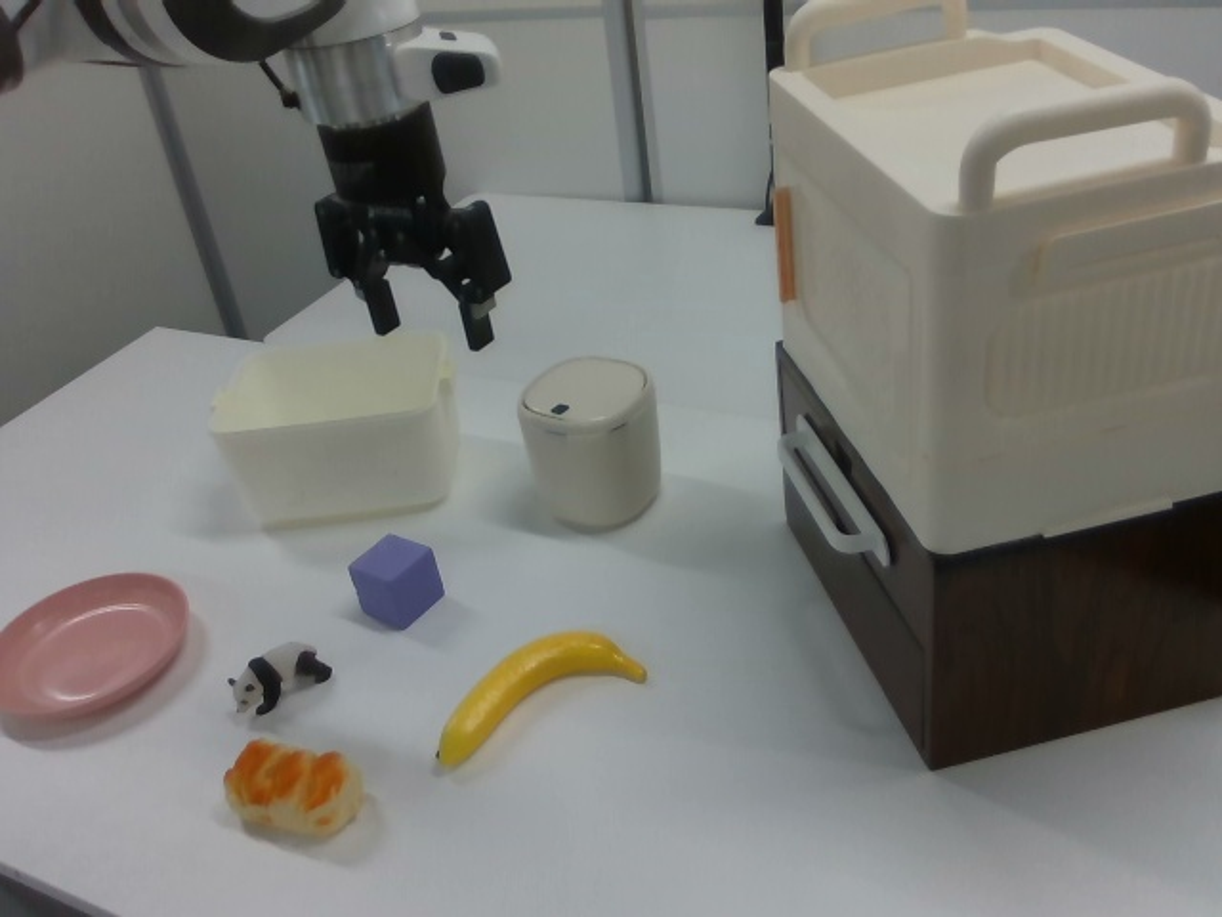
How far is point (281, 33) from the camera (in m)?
0.64
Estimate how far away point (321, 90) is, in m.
0.71
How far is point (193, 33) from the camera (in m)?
0.61
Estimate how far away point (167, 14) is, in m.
0.61
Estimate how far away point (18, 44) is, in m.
0.65
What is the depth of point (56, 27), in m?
0.66
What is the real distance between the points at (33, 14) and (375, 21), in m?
0.19
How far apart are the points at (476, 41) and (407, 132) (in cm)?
7.2
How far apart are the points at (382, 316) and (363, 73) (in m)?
0.20
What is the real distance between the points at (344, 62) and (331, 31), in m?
0.02
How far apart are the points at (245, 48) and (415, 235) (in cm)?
17.5
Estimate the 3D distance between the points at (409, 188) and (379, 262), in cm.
8.9
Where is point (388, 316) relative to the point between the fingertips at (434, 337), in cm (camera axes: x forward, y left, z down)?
1.8, 3.7, -1.7
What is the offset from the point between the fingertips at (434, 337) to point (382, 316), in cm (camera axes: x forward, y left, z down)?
1.3, 4.0, -1.7
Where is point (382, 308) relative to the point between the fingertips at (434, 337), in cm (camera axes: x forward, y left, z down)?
1.1, 4.0, -2.2
